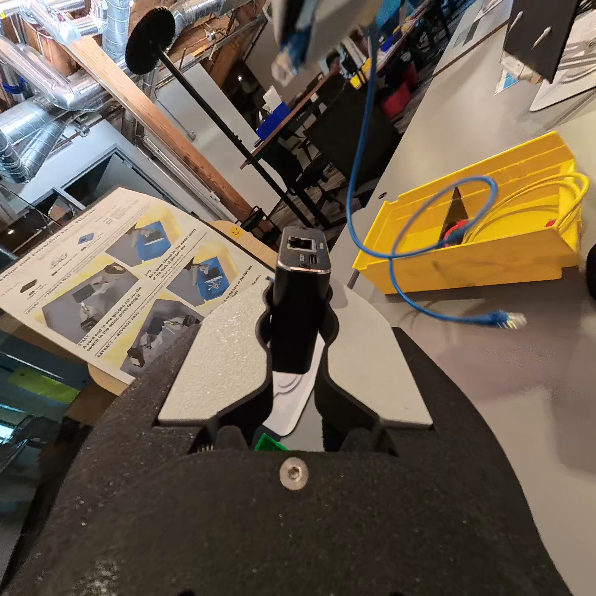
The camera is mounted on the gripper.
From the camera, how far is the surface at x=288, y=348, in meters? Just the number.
0.113

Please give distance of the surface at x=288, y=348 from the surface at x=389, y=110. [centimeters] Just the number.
507.7

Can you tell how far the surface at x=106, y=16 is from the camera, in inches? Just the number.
81.9

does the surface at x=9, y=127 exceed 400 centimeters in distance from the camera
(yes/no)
No

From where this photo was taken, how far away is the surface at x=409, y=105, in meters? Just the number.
3.862

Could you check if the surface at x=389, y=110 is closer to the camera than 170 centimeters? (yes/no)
No

